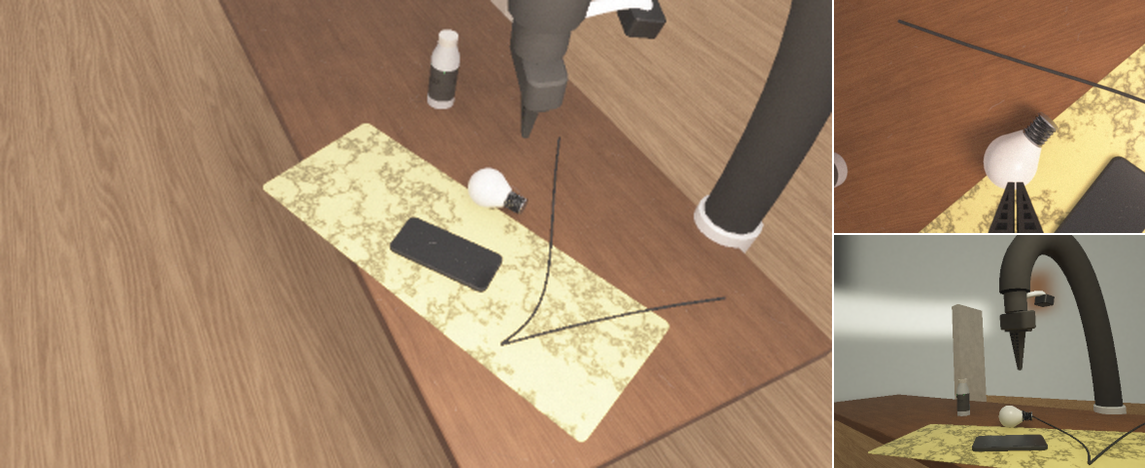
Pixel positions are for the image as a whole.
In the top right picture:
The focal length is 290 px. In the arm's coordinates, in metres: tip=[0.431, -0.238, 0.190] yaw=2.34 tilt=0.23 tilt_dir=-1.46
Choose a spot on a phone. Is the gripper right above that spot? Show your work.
Phone: pixel (1117, 202)
Where the gripper would land: (1035, 143)
Gap right in the image ≈ 0.082 m
Gap up in the image ≈ -0.066 m
Image right, in the arm's axes = (cos(yaw), sin(yaw)) = (cos(2.34), sin(2.34)) = (-0.696, 0.718)
Image up, in the arm's axes = (-sin(yaw), cos(yaw)) = (-0.718, -0.696)
Move = gap right × image right + gap up × image up = 0.082 × (-0.696, 0.718) + (-0.066) × (-0.718, -0.696) = (-0.010, 0.105) m
New position = tip + move = (0.431, -0.238) + (-0.010, 0.105) = (0.421, -0.133) m
Length of the move = √((-0.010)² + 0.105²) = 0.105 m
Lined up (within 0.02 m)? 0.105 ≥ 0.02, so no
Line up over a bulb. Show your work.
Bulb: pixel (1018, 152)
Where the gripper would land: (1035, 143)
Gap right in the image ≈ -0.015 m
Gap up in the image ≈ -0.007 m
Image right, in the arm's axes = (cos(yaw), sin(yaw)) = (cos(2.34), sin(2.34)) = (-0.696, 0.718)
Image up, in the arm's axes = (-sin(yaw), cos(yaw)) = (-0.718, -0.696)
Move = gap right × image right + gap up × image up = -0.015 × (-0.696, 0.718) + (-0.007) × (-0.718, -0.696) = (0.015, -0.006) m
New position = tip + move = (0.431, -0.238) + (0.015, -0.006) = (0.446, -0.244) m
Length of the move = √(0.015² + (-0.006)²) = 0.016 m
Lined up before the move (within 0.02 m)? 0.016 < 0.02, so yes
